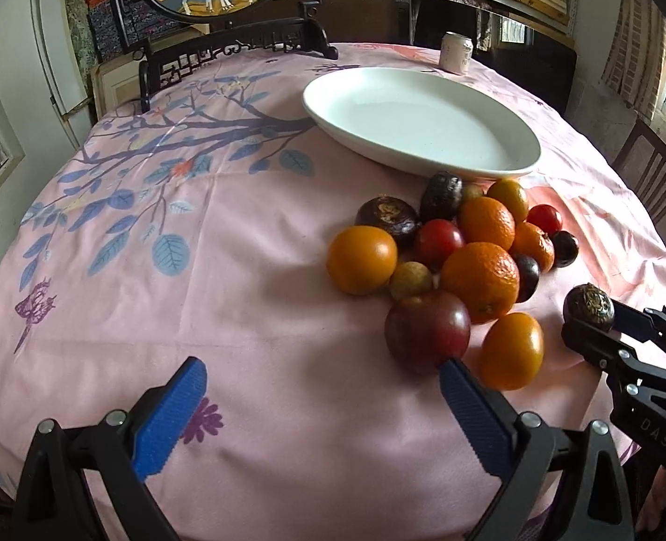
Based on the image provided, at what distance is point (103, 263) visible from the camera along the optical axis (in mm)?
169

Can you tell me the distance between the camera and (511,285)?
0.126m

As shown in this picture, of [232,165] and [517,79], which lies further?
[517,79]

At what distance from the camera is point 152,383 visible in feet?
0.400

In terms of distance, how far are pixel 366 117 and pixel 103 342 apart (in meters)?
0.306

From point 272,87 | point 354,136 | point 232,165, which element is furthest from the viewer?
point 272,87

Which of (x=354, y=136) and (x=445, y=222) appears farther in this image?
(x=354, y=136)

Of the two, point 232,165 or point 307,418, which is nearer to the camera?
point 307,418

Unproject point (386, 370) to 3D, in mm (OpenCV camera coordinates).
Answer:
(26, 48, 132)

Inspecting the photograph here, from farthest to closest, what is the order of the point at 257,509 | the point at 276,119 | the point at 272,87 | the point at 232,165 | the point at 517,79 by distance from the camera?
the point at 517,79 > the point at 272,87 > the point at 276,119 > the point at 232,165 > the point at 257,509

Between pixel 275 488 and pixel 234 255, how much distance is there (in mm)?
135

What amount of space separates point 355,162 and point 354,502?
23.7cm

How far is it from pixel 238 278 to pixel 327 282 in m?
0.052

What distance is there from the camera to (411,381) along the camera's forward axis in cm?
12.8

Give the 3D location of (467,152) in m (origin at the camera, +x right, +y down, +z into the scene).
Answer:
(0.133, -0.116, 0.244)

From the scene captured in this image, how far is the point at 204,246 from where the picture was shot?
0.177 meters

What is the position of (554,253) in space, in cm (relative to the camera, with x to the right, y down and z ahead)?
(15.0, -1.2, 15.2)

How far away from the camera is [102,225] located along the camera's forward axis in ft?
0.637

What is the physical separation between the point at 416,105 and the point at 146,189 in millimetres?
313

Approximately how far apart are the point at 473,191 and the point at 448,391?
0.144 m

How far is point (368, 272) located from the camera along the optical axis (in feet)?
0.465

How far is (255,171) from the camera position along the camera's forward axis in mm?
225

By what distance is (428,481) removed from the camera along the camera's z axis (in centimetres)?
9.8
